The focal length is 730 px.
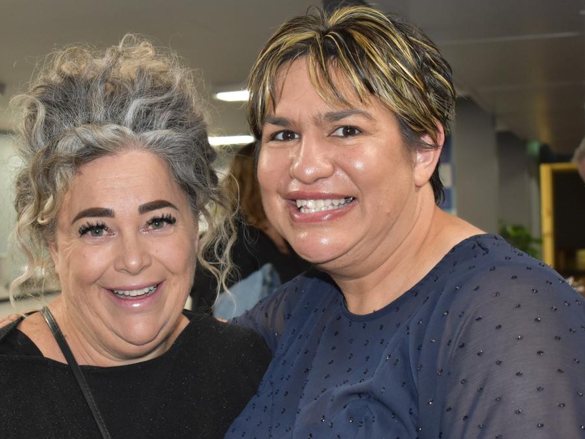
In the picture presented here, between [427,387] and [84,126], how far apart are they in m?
0.85

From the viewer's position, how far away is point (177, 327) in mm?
1744

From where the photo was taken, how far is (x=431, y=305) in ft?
3.79

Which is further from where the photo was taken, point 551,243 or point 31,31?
point 551,243

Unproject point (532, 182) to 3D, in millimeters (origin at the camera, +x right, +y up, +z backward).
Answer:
(5688, 884, -17574)

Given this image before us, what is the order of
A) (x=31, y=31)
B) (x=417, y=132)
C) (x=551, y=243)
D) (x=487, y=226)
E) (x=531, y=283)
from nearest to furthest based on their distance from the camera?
(x=531, y=283) → (x=417, y=132) → (x=31, y=31) → (x=487, y=226) → (x=551, y=243)

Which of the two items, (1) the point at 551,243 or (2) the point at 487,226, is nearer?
(2) the point at 487,226

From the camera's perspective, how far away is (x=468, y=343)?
1.02 metres

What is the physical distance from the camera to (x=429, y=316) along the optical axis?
1144 millimetres

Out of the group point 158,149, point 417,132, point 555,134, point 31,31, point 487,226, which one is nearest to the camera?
point 417,132

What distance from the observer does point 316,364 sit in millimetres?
1401

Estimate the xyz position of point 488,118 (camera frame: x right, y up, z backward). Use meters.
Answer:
(2.91, 1.50, -11.01)

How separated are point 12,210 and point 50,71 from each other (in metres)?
0.40

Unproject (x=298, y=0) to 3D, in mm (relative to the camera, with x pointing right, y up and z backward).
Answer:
(40, 1435, -4814)

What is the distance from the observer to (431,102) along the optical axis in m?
1.26

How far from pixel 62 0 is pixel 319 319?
3.75m

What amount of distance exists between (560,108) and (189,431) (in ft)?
32.5

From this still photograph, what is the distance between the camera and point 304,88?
130 cm

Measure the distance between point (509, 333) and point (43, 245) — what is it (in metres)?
1.03

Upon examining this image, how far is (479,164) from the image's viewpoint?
11000 millimetres

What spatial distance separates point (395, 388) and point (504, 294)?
0.76 feet

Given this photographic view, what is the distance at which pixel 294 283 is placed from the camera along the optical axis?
5.92 ft

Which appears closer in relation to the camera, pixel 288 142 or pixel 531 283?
pixel 531 283
